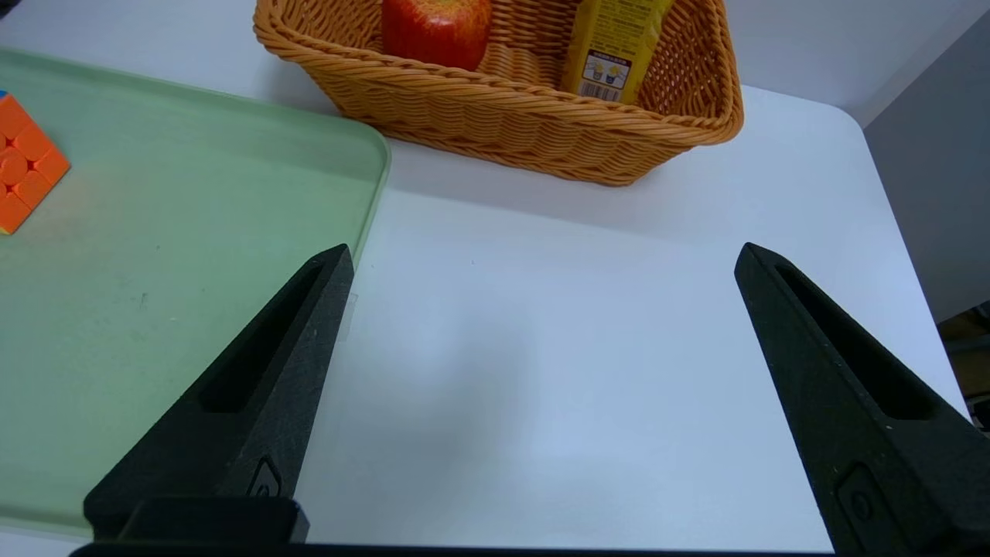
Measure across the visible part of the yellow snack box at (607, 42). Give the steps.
True span ≈ 5.7 cm
Endpoints: (572, 35), (652, 53)
Apparent span = √((652 − 572)² + (53 − 35)²) = 82 px
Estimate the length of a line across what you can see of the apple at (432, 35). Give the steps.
True span ≈ 7.1 cm
Endpoints: (382, 35), (488, 35)
Apparent span = 488 − 382 = 106 px
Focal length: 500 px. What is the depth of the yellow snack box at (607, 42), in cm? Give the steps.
Distance from the camera = focal length × true span ÷ apparent span = 500 × 5.7 ÷ 82 = 34.8 cm
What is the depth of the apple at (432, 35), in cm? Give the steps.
Distance from the camera = focal length × true span ÷ apparent span = 500 × 7.1 ÷ 106 = 33.5 cm
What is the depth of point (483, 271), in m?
0.319
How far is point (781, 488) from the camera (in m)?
0.276
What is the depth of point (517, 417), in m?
0.274
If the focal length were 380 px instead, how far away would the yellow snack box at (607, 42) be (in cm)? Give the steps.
Distance from the camera = focal length × true span ÷ apparent span = 380 × 5.7 ÷ 82 = 26.4 cm
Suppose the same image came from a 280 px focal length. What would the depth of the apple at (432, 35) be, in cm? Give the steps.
Distance from the camera = focal length × true span ÷ apparent span = 280 × 7.1 ÷ 106 = 18.8 cm
